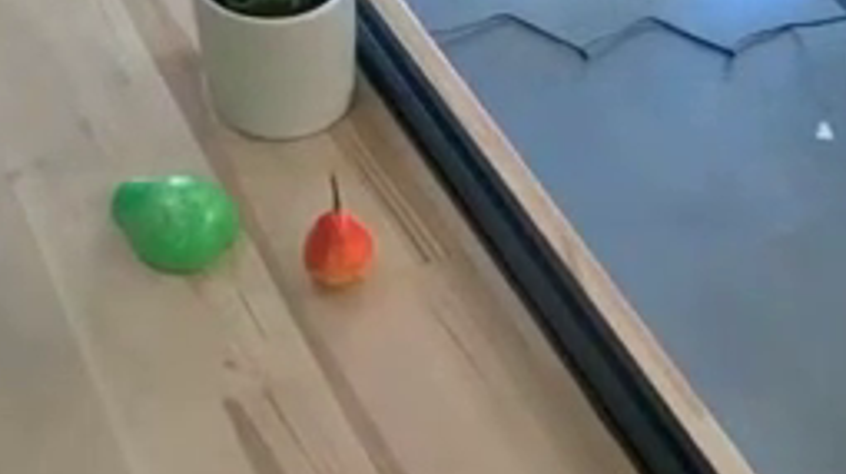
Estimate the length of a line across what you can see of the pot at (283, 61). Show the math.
Actual span: about 7.3 cm
Edge pixels: (199, 51), (354, 32)
Span in the image = sqrt((354 - 199)^2 + (51 - 32)^2) = 156 px
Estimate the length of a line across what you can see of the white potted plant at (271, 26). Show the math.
Actual span: about 7.1 cm
Edge pixels: (197, 26), (353, 26)
Span in the image = 353 - 197 = 156 px
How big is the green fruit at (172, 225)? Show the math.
Actual span: about 5.3 cm
Edge pixels: (117, 225), (237, 225)
Span in the image = 237 - 117 = 120 px
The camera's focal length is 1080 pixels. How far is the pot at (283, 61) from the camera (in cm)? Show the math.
Distance from the camera = focal length * actual span / span in the image = 1080 * 7.3 / 156 = 50.5 cm
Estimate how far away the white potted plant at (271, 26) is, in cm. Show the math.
Distance from the camera = focal length * actual span / span in the image = 1080 * 7.1 / 156 = 49.2 cm
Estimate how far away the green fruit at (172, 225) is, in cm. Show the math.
Distance from the camera = focal length * actual span / span in the image = 1080 * 5.3 / 120 = 47.7 cm
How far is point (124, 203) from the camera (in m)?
0.489
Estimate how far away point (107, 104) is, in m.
0.539
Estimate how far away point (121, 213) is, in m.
0.488
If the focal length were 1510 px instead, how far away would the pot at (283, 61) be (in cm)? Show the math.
Distance from the camera = focal length * actual span / span in the image = 1510 * 7.3 / 156 = 70.7 cm
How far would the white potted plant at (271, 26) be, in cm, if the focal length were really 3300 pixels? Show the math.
Distance from the camera = focal length * actual span / span in the image = 3300 * 7.1 / 156 = 150.2 cm
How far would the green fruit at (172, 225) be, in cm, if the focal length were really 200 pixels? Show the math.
Distance from the camera = focal length * actual span / span in the image = 200 * 5.3 / 120 = 8.8 cm
